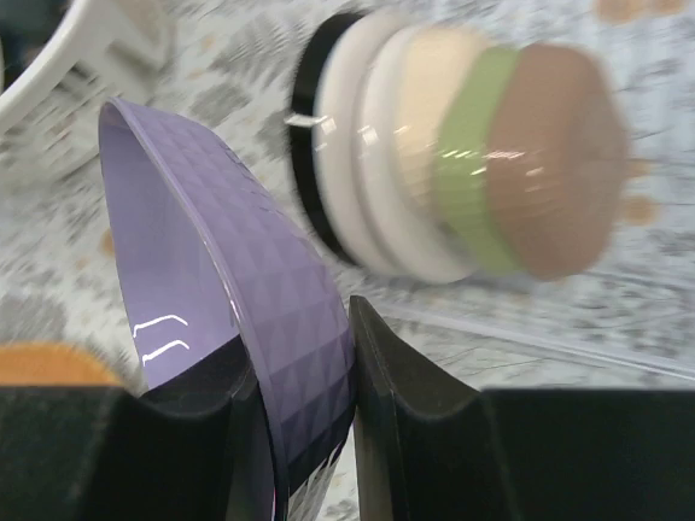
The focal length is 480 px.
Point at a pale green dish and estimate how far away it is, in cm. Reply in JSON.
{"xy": [460, 162], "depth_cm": 28.0}
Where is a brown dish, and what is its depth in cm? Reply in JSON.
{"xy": [556, 163], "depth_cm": 26.0}
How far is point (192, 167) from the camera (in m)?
0.109
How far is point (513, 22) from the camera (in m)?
0.473
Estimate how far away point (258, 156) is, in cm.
52.1
